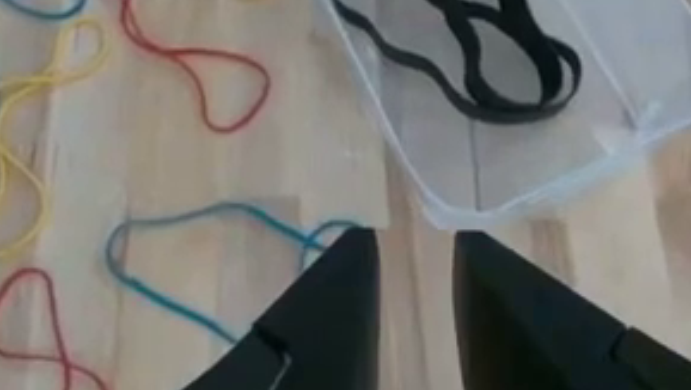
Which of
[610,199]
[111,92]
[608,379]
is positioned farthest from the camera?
[111,92]

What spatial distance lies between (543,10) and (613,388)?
375 millimetres

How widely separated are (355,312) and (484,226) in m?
0.312

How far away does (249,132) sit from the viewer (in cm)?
40.6

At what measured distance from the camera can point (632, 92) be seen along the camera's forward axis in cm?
39.8

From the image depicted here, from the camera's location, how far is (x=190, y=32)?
0.424m

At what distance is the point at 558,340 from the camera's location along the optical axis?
75 millimetres

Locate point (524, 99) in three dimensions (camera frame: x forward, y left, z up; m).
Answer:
(0.398, -0.092, 0.050)

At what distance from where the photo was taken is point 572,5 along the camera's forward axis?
0.413 meters

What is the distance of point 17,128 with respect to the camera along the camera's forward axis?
41.4 centimetres

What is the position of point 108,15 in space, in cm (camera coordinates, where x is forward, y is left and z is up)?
(43.0, 13.2, 10.0)

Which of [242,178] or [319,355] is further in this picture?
[242,178]

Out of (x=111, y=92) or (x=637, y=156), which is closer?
(x=637, y=156)

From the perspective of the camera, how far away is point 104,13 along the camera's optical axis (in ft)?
1.410

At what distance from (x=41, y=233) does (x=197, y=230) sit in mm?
79

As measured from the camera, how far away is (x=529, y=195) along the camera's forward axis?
1.264 ft

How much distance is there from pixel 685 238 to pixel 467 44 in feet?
0.468

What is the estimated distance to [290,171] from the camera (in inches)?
15.72

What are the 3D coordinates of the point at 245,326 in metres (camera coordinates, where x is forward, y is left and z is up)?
(0.379, 0.048, -0.062)

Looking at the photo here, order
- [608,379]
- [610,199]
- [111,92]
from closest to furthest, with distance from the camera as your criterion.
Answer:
1. [608,379]
2. [610,199]
3. [111,92]

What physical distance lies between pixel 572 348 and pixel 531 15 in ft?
1.195

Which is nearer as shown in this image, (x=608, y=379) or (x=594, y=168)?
(x=608, y=379)

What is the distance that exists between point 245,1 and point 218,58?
1.46 inches
